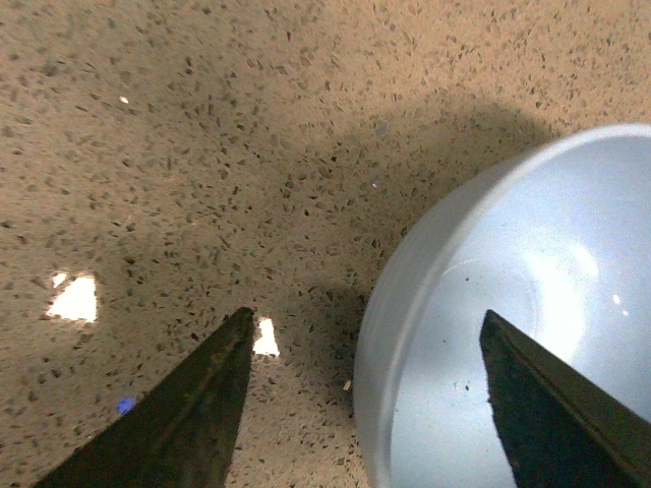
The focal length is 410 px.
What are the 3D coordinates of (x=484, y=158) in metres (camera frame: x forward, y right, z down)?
(0.149, 0.059, -0.034)

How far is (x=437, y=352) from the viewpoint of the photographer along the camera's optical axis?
0.454 feet

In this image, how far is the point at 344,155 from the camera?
0.13 m

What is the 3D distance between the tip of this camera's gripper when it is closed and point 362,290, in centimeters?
3.2

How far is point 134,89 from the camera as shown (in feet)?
0.36

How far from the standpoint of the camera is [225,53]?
0.12 meters

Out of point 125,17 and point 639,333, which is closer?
point 125,17

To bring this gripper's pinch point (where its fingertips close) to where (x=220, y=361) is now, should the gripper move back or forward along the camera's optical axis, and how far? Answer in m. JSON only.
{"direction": "back", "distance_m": 0.023}

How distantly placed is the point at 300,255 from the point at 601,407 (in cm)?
8.4

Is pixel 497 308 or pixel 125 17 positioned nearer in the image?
pixel 125 17

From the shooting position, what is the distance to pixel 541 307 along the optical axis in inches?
6.00

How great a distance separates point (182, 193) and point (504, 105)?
0.393ft

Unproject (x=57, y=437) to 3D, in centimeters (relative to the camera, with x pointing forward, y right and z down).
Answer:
(10.8, -7.2, 5.0)

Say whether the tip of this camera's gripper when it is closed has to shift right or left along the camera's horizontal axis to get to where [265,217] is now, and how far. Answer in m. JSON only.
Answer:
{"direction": "left", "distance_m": 0.028}

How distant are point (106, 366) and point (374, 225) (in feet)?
0.29

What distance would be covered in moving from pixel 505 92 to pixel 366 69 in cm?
5.8

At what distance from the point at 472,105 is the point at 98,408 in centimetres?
15.5

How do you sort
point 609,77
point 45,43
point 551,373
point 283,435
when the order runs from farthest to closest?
point 609,77 > point 283,435 > point 45,43 > point 551,373

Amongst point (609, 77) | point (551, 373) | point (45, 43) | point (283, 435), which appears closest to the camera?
point (551, 373)

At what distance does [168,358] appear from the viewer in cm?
11.6

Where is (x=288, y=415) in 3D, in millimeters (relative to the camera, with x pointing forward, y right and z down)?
(129, -12, 53)

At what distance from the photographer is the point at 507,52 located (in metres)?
0.15

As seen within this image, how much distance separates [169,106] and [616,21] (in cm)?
18.5

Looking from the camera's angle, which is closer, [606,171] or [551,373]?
[551,373]

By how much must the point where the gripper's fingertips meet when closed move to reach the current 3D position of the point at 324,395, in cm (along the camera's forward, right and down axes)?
(2.9, -1.0, 2.9)

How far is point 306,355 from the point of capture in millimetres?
129

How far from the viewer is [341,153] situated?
0.13 m
